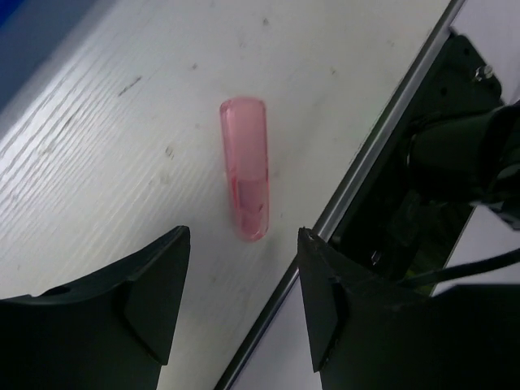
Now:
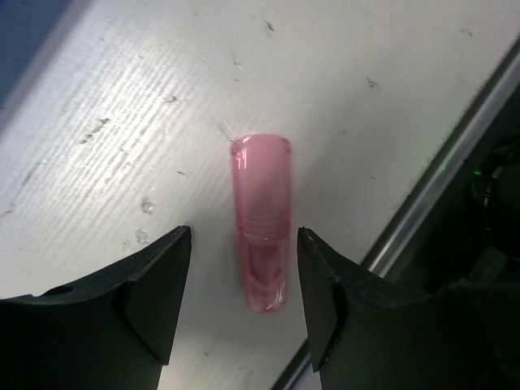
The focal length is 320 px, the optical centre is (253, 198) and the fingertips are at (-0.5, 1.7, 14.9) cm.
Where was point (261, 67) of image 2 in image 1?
[259, 49]
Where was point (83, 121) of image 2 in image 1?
[121, 76]
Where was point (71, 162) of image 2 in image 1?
[111, 110]
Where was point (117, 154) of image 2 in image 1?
[147, 106]
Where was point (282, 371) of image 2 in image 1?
[270, 294]
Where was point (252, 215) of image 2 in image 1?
[239, 160]
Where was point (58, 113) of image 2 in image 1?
[100, 67]
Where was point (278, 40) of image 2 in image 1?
[271, 31]
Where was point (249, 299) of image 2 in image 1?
[243, 227]
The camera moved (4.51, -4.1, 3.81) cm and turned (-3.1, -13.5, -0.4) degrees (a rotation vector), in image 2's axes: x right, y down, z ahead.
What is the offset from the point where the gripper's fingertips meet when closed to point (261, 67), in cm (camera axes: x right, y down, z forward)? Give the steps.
In image 1: (259, 49)
Lens distortion: small
Without the rotation = (259, 49) rotated by (3.1, 13.5, 0.4) degrees = (339, 22)
Parallax in x = 339 - 261 = 78 px
Pixels from centre = 339 - 253 = 86 px
Depth = (focal length * move right - pixels from centre * move ahead) / parallax = (320 * 4.51 - 86 * 3.81) / 78 = (1443.2 - 327.66) / 78 = 1115.54 / 78 = 14.3 cm
Right of the camera = (x - centre x) * depth / focal length = (261 - 253) * 14.3 / 320 = 0.4 cm
Down from the camera = (y - centre y) * depth / focal length = (67 - 198) * 14.3 / 320 = -5.9 cm
From the fingertips = (right, down, depth) - fingertips = (0.4, -5.9, 14.3) - (-0.5, 1.7, 14.9) = (0.9, -7.6, -0.6) cm
Would closing now pinch that exact spot? no
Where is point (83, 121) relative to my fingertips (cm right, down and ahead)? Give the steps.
In image 1: (121, 76)
Lens distortion: small
Without the rotation = (121, 76) rotated by (3.1, 13.5, 0.4) degrees = (202, 64)
Parallax in x = 202 - 83 = 119 px
Pixels from centre = 202 - 253 = -51 px
Depth = (focal length * move right - pixels from centre * move ahead) / parallax = (320 * 4.51 - (-51) * 3.81) / 119 = (1443.2 - (-194.31)) / 119 = 1637.51 / 119 = 13.8 cm
Right of the camera = (x - centre x) * depth / focal length = (83 - 253) * 13.8 / 320 = -7.3 cm
Down from the camera = (y - centre y) * depth / focal length = (121 - 198) * 13.8 / 320 = -3.3 cm
From the fingertips = (right, down, depth) - fingertips = (-7.3, -3.3, 13.8) - (-0.5, 1.7, 14.9) = (-6.8, -5.0, -1.1) cm
Would closing now pinch that exact spot? no
